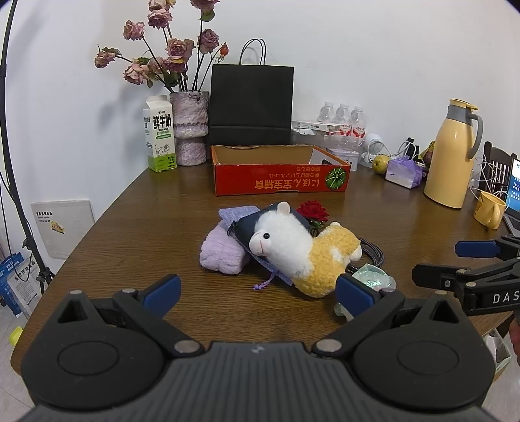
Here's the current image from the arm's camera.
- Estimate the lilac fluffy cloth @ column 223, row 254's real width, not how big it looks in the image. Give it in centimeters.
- That'd be about 5 centimeters.
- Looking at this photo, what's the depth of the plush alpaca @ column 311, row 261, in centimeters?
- It's roughly 24 centimeters from the lens.
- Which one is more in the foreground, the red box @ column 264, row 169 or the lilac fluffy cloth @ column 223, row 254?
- It's the lilac fluffy cloth.
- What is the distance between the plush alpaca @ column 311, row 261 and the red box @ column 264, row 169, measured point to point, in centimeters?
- About 31 centimeters.
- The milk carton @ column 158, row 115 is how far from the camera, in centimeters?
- Close to 61 centimeters.
